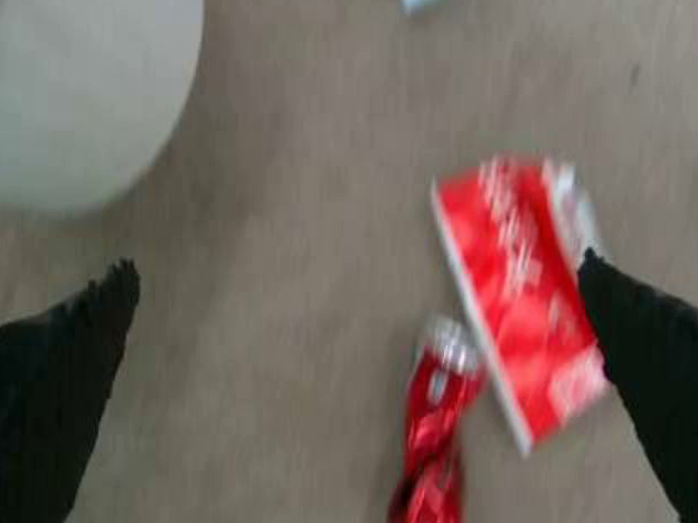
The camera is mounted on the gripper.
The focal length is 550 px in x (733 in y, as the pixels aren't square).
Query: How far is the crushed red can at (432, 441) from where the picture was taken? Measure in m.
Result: 0.384 m.
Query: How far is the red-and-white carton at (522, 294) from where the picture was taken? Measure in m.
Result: 0.414 m.
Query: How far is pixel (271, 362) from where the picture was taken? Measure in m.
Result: 0.424 m.
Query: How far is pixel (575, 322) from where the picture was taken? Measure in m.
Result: 0.405 m.
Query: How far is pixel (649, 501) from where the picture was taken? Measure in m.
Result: 0.409 m.
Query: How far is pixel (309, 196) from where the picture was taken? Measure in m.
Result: 0.450 m.
